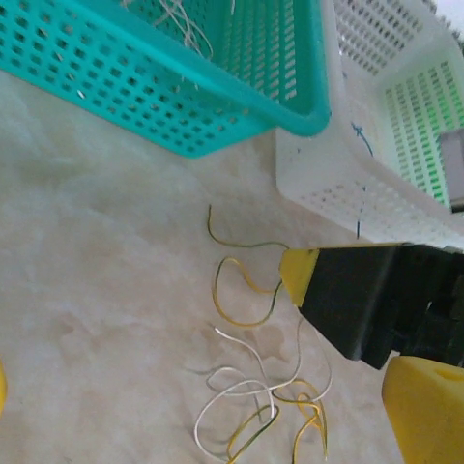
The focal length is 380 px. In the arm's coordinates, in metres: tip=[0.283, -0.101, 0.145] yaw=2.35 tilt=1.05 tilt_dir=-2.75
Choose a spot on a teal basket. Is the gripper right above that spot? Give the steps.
Teal basket: pixel (95, 52)
Where the gripper would land: (50, 400)
Gap right in the picture ≈ -0.026 m (measured in the arm's xy plane; from this camera angle, the point appears right of the landing spot)
Gap up in the picture ≈ 0.167 m
Picture right, in the arm's axes = (cos(yaw), sin(yaw)) = (cos(2.35), sin(2.35)) = (-0.703, 0.711)
Picture up, in the arm's axes = (-sin(yaw), cos(yaw)) = (-0.711, -0.703)
Move = gap right × picture right + gap up × picture up = -0.026 × (-0.703, 0.711) + 0.167 × (-0.711, -0.703) = (-0.100, -0.136) m
Goal = tip + move = (0.283, -0.101) + (-0.100, -0.136) = (0.183, -0.237) m
Length of the move = √((-0.100)² + (-0.136)²) = 0.169 m
Lined up (within 0.02 m)? 0.169 ≥ 0.02, so no
